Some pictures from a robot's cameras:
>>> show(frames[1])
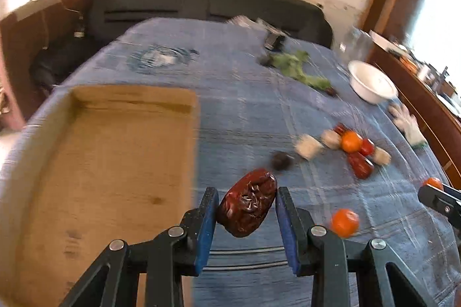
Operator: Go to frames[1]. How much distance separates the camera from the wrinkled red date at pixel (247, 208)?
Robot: 10cm
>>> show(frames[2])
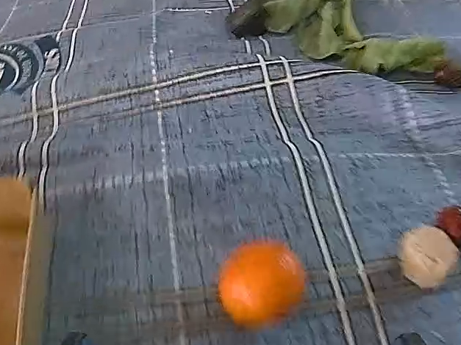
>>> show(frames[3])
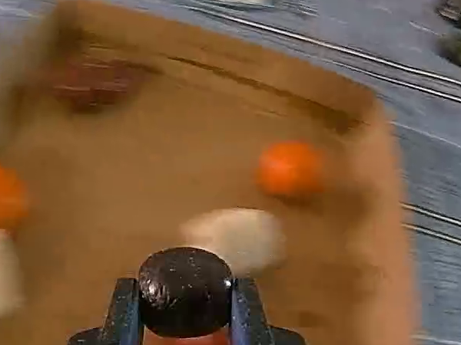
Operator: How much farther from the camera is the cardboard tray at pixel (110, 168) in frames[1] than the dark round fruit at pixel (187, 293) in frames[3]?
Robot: 7cm
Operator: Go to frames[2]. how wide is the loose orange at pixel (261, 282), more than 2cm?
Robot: yes
